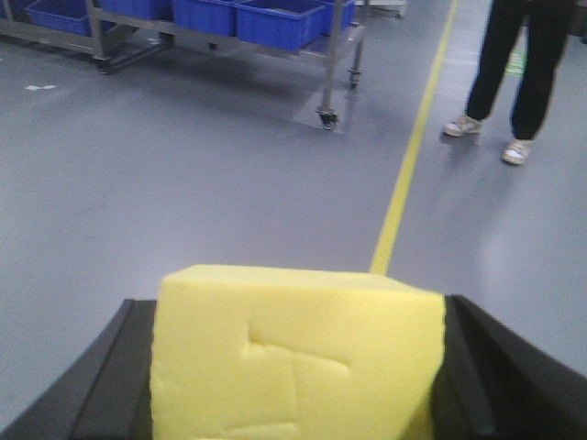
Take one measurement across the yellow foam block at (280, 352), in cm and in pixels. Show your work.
Real span ~ 5.7 cm
Edge pixels: (153, 352), (442, 352)
Span in pixels = 442 - 153 = 289 px
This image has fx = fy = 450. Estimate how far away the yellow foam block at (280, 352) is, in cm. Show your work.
Distance from the camera = focal length * real span / span in pixels = 450 * 5.7 / 289 = 8.9 cm
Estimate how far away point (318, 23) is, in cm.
239.0
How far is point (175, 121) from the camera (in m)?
2.350
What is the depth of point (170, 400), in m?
0.085
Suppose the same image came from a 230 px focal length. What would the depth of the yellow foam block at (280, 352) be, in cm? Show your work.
Distance from the camera = focal length * real span / span in pixels = 230 * 5.7 / 289 = 4.5 cm
